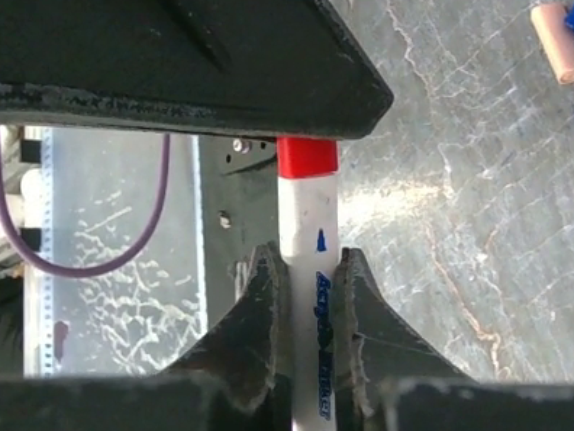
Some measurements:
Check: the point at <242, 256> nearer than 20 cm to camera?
nope

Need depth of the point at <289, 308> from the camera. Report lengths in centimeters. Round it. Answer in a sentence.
The estimated depth of the point at <289, 308> from the camera is 10 cm.

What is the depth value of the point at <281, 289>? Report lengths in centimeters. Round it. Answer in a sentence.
The point at <281, 289> is at a depth of 11 cm.

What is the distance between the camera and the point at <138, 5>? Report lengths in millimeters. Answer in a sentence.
In camera coordinates, the point at <138, 5> has a depth of 99 mm.

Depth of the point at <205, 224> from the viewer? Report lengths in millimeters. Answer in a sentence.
Looking through the camera, the point at <205, 224> is about 447 mm away.

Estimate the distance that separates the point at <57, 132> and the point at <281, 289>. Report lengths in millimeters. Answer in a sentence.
The vector from the point at <57, 132> to the point at <281, 289> has a length of 682 mm.

